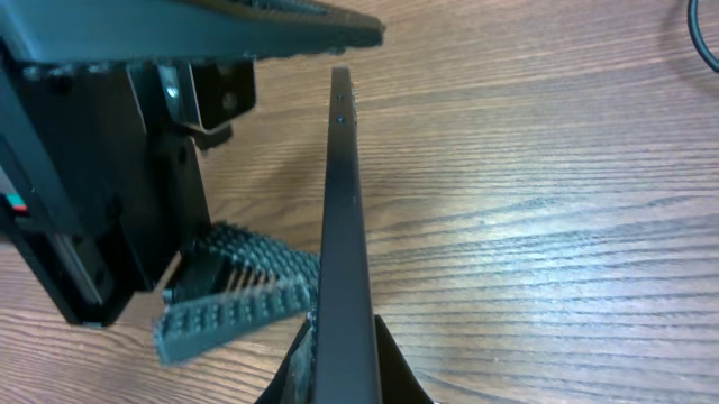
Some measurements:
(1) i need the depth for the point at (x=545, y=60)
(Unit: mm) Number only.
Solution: 278
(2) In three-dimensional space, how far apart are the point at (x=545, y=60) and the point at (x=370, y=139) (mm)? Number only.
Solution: 148
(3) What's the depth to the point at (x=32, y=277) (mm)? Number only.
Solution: 399
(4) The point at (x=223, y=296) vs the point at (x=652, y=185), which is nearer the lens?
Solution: point at (x=223, y=296)
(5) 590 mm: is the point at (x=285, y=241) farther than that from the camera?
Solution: no
